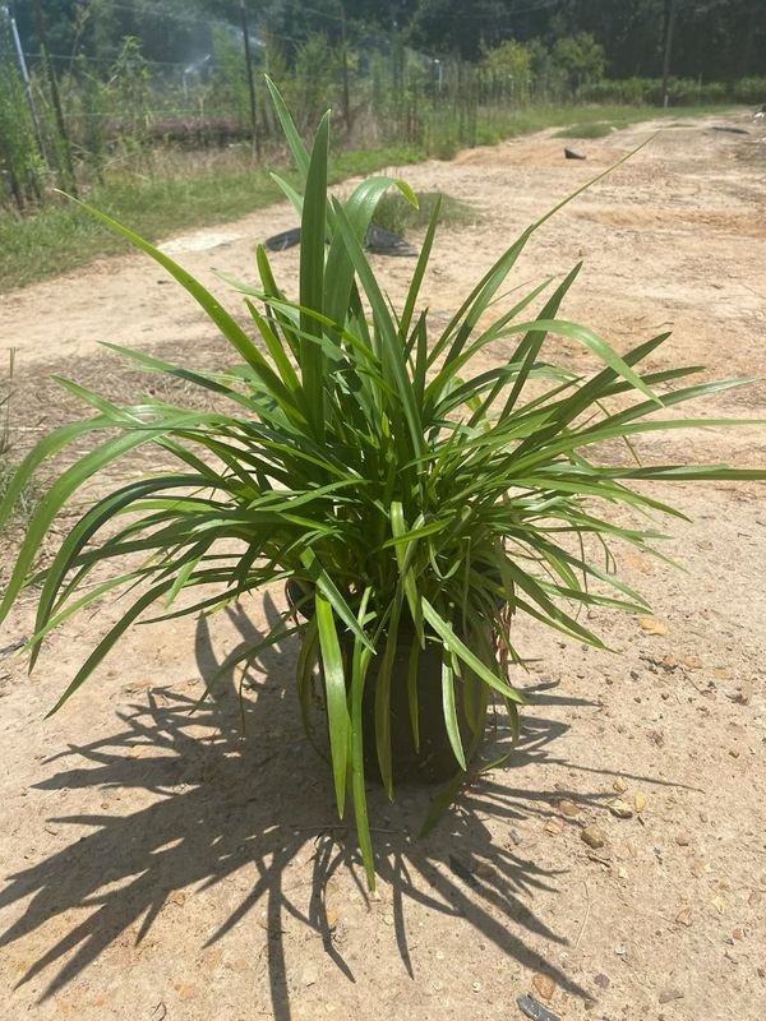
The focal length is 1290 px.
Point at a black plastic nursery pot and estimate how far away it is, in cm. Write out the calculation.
Location: (430, 708)
Edges: (292, 583), (453, 775)
Size in the image = sqrt((453 - 292)^2 + (775 - 583)^2) = 251 px
Physical size: about 33.0 cm
Depth = focal length * physical size / size in the image = 1290 * 33.0 / 251 = 169.6 cm
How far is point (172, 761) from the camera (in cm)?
173.3
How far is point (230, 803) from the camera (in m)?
1.711
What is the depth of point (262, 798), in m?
1.713
